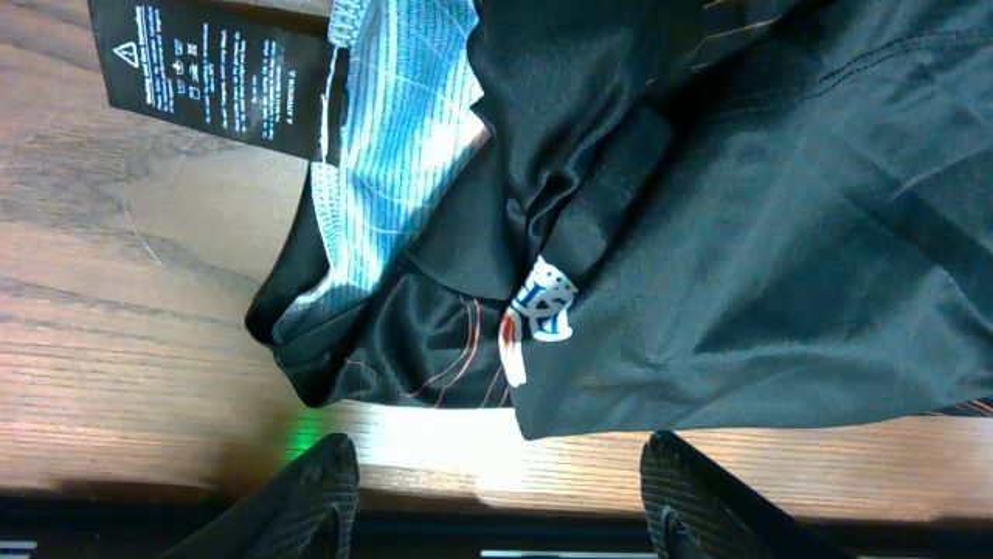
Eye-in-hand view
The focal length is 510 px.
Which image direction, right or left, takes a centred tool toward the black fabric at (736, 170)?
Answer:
right
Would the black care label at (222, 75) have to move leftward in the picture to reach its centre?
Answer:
no
